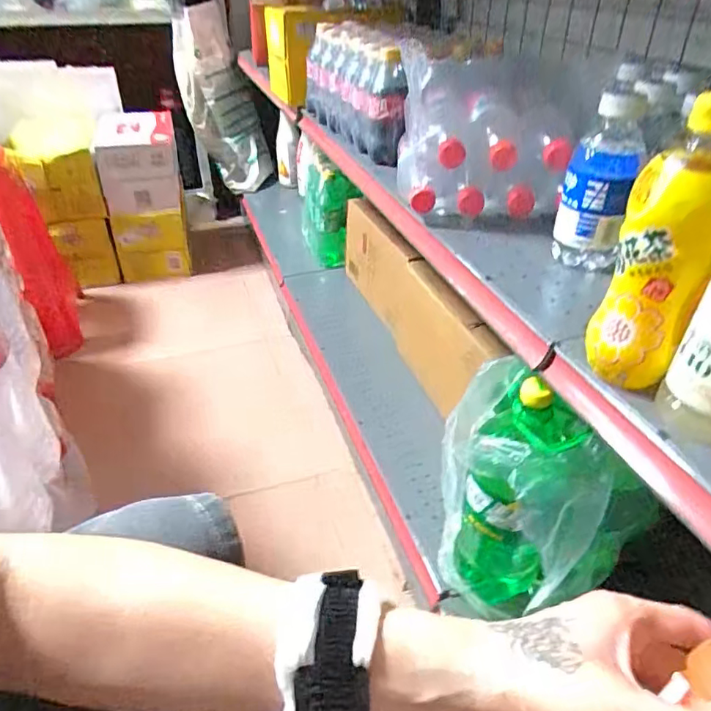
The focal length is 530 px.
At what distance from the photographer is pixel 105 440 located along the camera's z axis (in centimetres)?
140.5

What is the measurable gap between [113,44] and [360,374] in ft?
4.489

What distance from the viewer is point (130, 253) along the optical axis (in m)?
1.664

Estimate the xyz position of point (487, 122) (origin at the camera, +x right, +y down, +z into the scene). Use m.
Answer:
(0.180, -0.318, 0.723)

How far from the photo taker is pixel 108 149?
1491 mm

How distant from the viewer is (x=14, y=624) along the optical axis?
9.86 inches

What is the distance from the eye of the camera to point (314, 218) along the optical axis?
142.0cm

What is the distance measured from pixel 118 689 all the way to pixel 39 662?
39 mm

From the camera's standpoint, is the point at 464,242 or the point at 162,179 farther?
the point at 162,179

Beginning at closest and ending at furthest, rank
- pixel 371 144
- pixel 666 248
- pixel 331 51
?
pixel 666 248, pixel 371 144, pixel 331 51

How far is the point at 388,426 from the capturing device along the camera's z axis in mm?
1614

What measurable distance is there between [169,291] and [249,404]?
47.1 cm

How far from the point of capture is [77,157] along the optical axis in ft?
4.835

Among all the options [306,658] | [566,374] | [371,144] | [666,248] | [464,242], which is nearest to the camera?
[306,658]

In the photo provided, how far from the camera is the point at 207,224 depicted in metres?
2.083

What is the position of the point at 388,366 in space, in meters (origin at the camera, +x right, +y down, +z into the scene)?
(0.093, 0.033, 1.521)

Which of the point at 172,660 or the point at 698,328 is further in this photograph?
the point at 698,328

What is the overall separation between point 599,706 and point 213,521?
0.254 meters

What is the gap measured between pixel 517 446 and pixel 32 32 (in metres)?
1.865

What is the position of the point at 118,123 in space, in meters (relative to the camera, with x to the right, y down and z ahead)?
(-0.685, -0.670, 1.534)

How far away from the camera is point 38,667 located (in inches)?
9.96

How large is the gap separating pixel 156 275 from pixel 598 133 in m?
1.512
